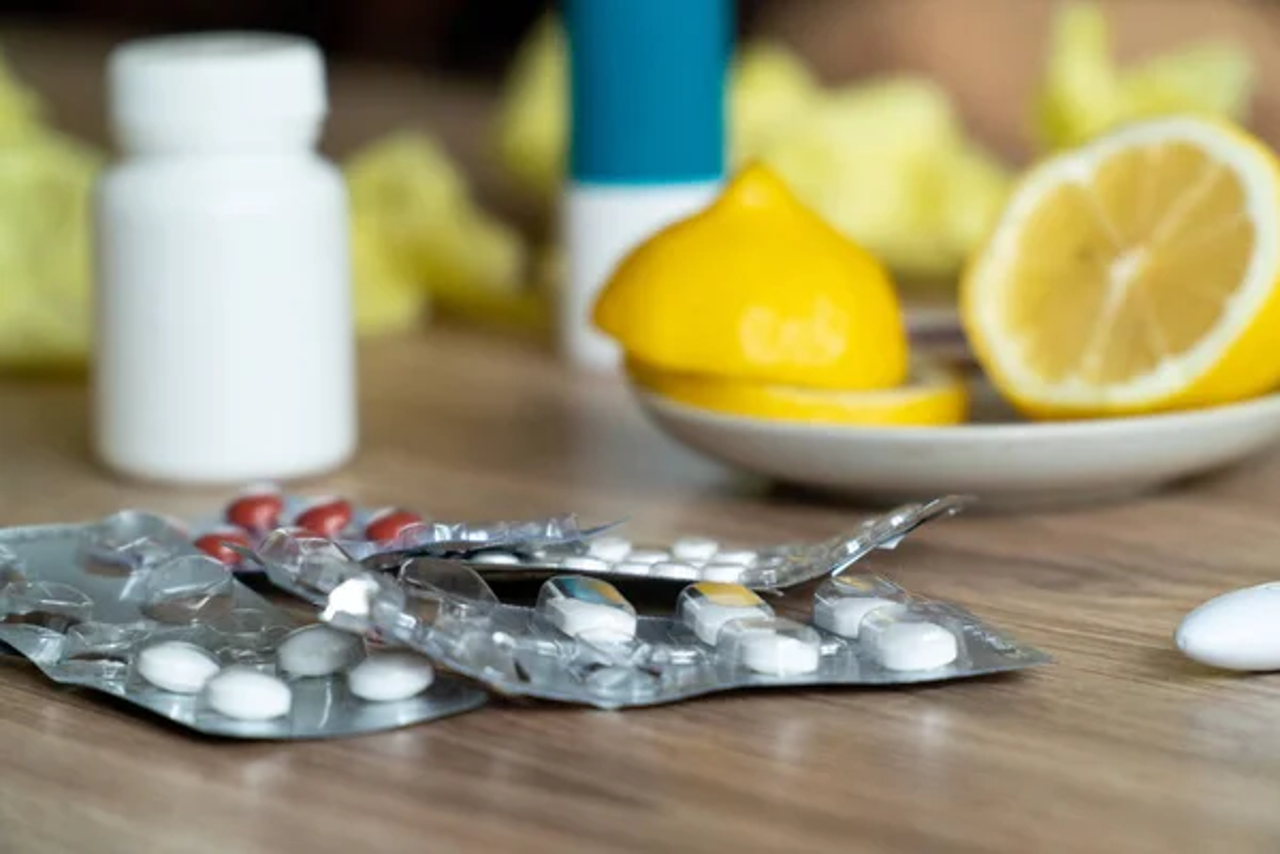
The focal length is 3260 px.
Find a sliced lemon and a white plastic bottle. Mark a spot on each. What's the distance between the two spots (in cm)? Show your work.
Sliced lemon: at (811, 404), depth ≈ 57.3 cm
White plastic bottle: at (222, 265), depth ≈ 60.9 cm
Offset across the image ≈ 11.1 cm
Depth offset = 60.9 - 57.3 = 3.6 cm
Total distance = √(offset across the image² + depth offset²) = √(11.1² + 3.6²) = 11.7 cm
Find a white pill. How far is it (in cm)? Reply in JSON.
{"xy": [589, 618], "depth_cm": 47.6}
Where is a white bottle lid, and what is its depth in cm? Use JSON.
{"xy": [216, 88], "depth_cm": 59.9}
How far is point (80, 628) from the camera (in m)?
0.49
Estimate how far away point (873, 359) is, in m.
0.59
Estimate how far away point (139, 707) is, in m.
0.48
